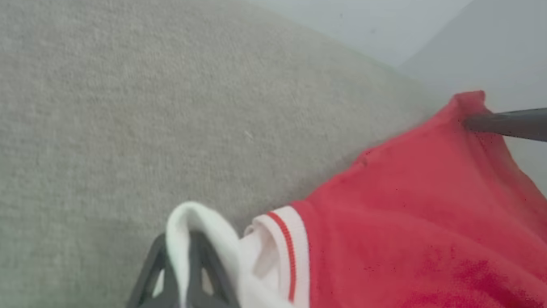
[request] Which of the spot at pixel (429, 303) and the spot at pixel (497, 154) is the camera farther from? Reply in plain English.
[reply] Of the spot at pixel (429, 303) and the spot at pixel (497, 154), the one farther from the camera is the spot at pixel (497, 154).
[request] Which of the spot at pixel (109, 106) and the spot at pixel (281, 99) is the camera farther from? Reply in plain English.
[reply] Of the spot at pixel (109, 106) and the spot at pixel (281, 99), the one farther from the camera is the spot at pixel (281, 99).
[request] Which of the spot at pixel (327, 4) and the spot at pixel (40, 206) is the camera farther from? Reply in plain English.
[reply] Of the spot at pixel (327, 4) and the spot at pixel (40, 206), the one farther from the camera is the spot at pixel (327, 4).
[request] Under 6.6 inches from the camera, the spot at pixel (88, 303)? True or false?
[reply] True
